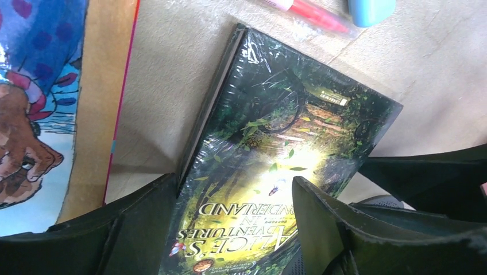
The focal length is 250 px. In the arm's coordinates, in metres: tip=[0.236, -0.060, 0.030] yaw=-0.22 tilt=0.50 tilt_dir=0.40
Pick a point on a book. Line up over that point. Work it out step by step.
Book: at (293, 121)
Spot straight below the gripper: (230, 171)
Offset right in the picture ~ 0.041 m
Offset up in the picture ~ 0.027 m
Picture right, in the arm's axes = (cos(yaw), sin(yaw)) = (cos(-0.22), sin(-0.22)) = (0.976, -0.218)
Picture up, in the arm's axes = (-sin(yaw), cos(yaw)) = (0.218, 0.976)
Move = offset right * picture right + offset up * picture up = 0.041 * (0.976, -0.218) + 0.027 * (0.218, 0.976) = (0.046, 0.017) m
Goal = tip + move = (0.236, -0.060) + (0.046, 0.017) = (0.282, -0.043) m
Distance to move = sqrt(0.046**2 + 0.017**2) = 0.049 m
Already lined up (within 0.02 m)? 0.049 >= 0.02, so no
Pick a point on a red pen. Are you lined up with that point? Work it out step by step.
Red pen: at (335, 24)
Spot straight below the gripper: (230, 171)
Offset right in the picture ~ 0.072 m
Offset up in the picture ~ 0.080 m
Picture right, in the arm's axes = (cos(yaw), sin(yaw)) = (cos(-0.22), sin(-0.22)) = (0.976, -0.218)
Picture up, in the arm's axes = (-sin(yaw), cos(yaw)) = (0.218, 0.976)
Move = offset right * picture right + offset up * picture up = 0.072 * (0.976, -0.218) + 0.080 * (0.218, 0.976) = (0.088, 0.062) m
Goal = tip + move = (0.236, -0.060) + (0.088, 0.062) = (0.324, 0.002) m
Distance to move = sqrt(0.088**2 + 0.062**2) = 0.108 m
Lined up (within 0.02 m)? 0.108 >= 0.02, so no
